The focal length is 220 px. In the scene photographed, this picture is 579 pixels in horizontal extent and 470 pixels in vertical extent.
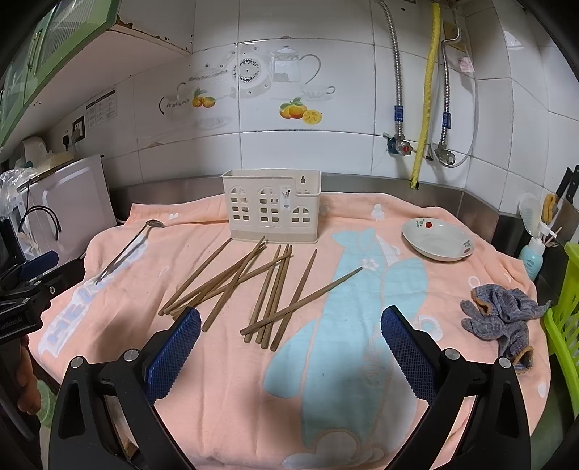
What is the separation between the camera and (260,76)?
1.346 ft

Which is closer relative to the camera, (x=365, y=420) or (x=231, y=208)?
(x=365, y=420)

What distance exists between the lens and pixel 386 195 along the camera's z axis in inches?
20.26

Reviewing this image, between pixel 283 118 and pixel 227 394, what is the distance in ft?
1.77

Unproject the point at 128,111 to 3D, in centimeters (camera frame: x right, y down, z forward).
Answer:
(-47.3, -39.7, 43.7)

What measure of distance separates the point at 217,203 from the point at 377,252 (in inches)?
15.42

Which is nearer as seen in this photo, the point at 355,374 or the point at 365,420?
the point at 365,420

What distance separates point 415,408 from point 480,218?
1.724ft

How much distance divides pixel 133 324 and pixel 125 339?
0.099ft

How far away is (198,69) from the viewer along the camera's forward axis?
1.291 feet

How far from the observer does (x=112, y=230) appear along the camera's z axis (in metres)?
0.45

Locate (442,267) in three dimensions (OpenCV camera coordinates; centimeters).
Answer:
(30.4, 4.2, 36.7)

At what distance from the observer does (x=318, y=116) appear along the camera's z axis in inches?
18.05

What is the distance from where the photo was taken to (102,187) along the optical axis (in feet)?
1.53

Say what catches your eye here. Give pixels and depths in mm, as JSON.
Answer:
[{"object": "holder", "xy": [271, 209], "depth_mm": 429}, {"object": "towel", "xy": [325, 397], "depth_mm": 193}]

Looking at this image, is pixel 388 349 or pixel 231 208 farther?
pixel 231 208

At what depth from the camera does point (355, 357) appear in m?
0.23

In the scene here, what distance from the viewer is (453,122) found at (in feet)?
1.32
